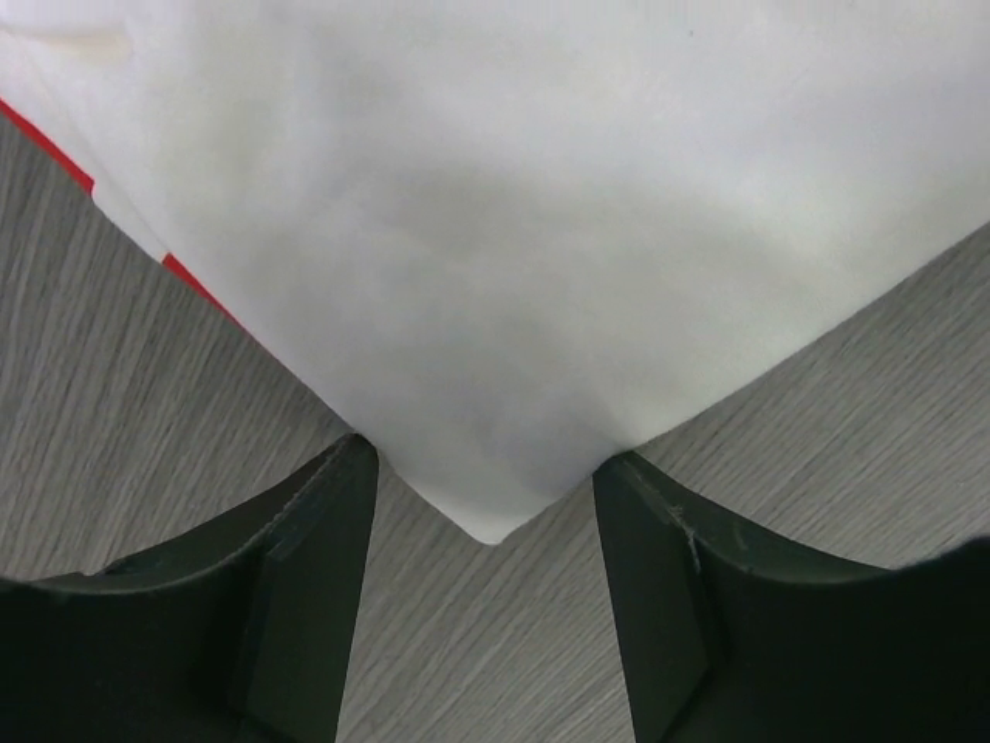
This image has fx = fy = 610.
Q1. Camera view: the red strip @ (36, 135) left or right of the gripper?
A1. The red strip @ (36, 135)? left.

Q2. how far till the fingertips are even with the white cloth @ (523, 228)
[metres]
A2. Roughly 0.024 metres.

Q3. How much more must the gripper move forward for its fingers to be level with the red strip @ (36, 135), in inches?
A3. Close to 1.7 inches.

